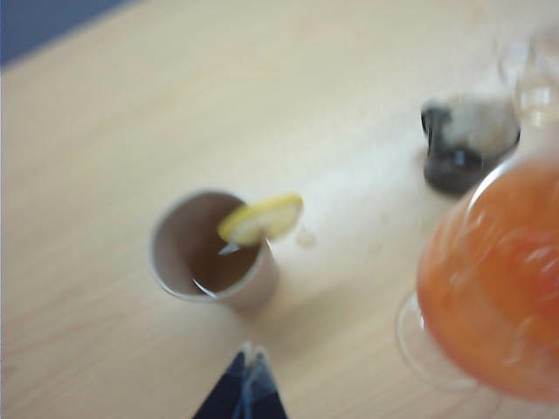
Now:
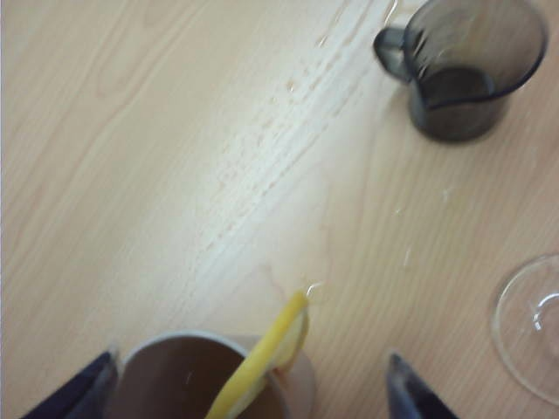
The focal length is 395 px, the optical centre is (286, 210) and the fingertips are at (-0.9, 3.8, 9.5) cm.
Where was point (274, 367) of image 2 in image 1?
[267, 227]
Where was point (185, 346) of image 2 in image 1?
[223, 209]
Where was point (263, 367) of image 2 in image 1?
[261, 214]
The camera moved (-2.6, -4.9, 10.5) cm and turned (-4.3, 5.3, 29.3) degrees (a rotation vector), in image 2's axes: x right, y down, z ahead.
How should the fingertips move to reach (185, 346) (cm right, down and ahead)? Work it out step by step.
In image 1: (223, 209)
Lens distortion: small
Without the rotation = (223, 209) rotated by (4.3, -5.3, -29.3) degrees = (187, 221)
Parallax in y = 221 - 346 = -125 px
Pixels from centre = 221 - 210 = 11 px
Depth = (focal length * move down - pixels from centre * move ahead) / parallax = (395 * (-4.9) - 11 * 10.5) / (-125) = (-1935.5 - 115.5) / (-125) = -2051 / (-125) = 16.4 cm
Right of the camera = (x - centre x) * depth / focal length = (185 - 286) * 16.4 / 395 = -4.2 cm
Down from the camera = (y - centre y) * depth / focal length = (346 - 210) * 16.4 / 395 = 5.6 cm
Offset = (right, down, depth) - fingertips = (-4.2, 5.6, 16.4) - (-0.9, 3.8, 9.5) = (-3.3, 1.8, 6.9) cm
Between the fingers? no
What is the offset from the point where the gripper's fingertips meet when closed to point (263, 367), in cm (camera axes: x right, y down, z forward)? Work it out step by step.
In image 1: (261, 214)
Lens distortion: small
Without the rotation = (261, 214) rotated by (4.3, -5.3, -29.3) degrees = (223, 207)
Parallax in y = 207 - 367 = -160 px
Pixels from centre = 207 - 210 = -3 px
Depth = (focal length * move down - pixels from centre * move ahead) / parallax = (395 * (-4.9) - (-3) * 10.5) / (-160) = (-1935.5 - (-31.5)) / (-160) = -1904 / (-160) = 11.9 cm
Right of the camera = (x - centre x) * depth / focal length = (263 - 286) * 11.9 / 395 = -0.7 cm
Down from the camera = (y - centre y) * depth / focal length = (367 - 210) * 11.9 / 395 = 4.7 cm
Offset = (right, down, depth) - fingertips = (-0.7, 4.7, 11.9) - (-0.9, 3.8, 9.5) = (0.2, 0.9, 2.4) cm
Between the fingers? no
